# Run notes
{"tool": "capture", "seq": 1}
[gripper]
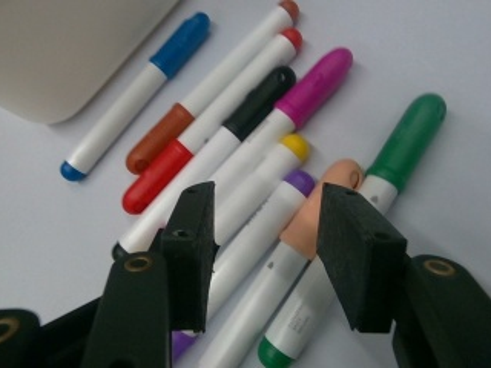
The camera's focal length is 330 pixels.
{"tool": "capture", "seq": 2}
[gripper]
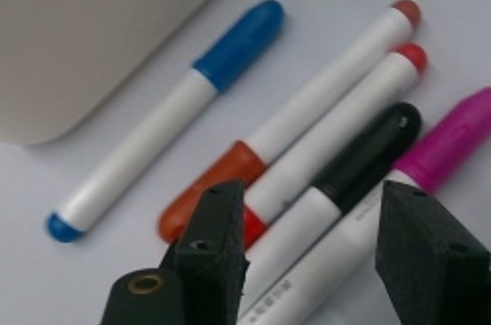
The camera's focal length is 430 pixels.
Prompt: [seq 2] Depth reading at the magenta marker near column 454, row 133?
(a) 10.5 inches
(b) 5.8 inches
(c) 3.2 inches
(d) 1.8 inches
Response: b

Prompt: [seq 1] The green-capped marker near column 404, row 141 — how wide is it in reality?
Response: 0.6 inches

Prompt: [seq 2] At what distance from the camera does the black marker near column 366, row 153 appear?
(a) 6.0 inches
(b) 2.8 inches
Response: a

